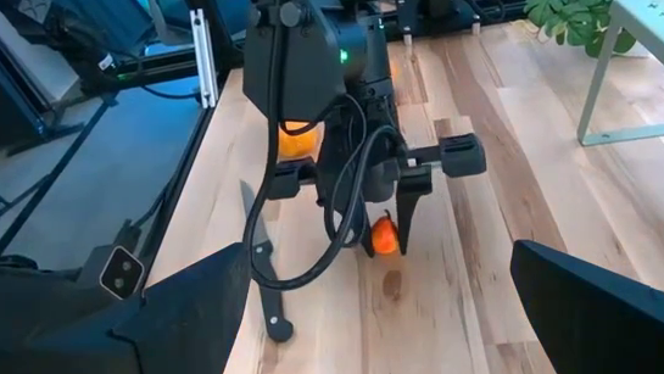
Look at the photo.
Q1. Please identify which of point [565, 258] and point [190, 46] is nearest the camera.
A1. Point [565, 258].

Q2. Could you figure out which of point [251, 356] and point [592, 275] is farther away?
A2. That would be point [251, 356].

Q3. Point [358, 195] or point [441, 295], which one's closer?
A3. It looks like point [358, 195] is nearer.

Q4. How far is point [190, 46] located from point [441, 295] (m)?
A4. I get 0.644 meters.

